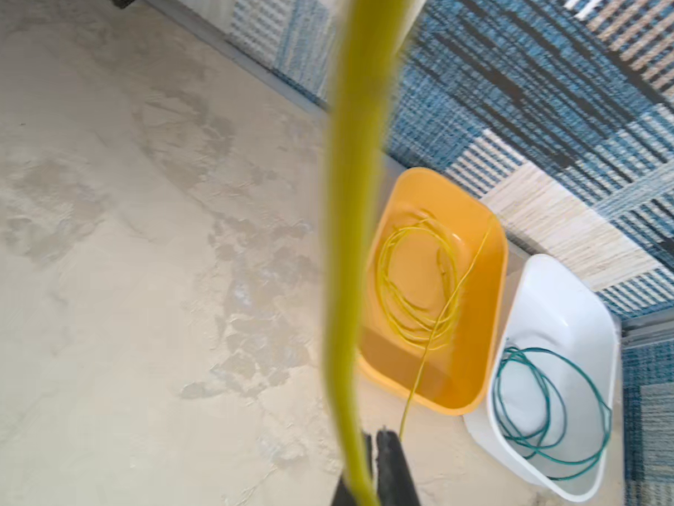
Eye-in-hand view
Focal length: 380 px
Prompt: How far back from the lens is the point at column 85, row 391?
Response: 32.2 cm.

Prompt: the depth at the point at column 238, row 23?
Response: 49.3 cm.

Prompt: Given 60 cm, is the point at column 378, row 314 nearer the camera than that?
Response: Yep.

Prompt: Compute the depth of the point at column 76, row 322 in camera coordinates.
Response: 33.6 cm.

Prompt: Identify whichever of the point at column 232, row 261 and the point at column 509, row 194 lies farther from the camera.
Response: The point at column 509, row 194.

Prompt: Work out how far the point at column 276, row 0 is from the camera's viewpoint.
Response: 45.1 cm.

